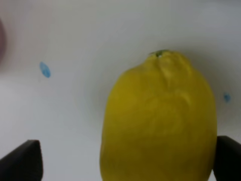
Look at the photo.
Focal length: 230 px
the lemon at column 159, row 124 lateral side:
right
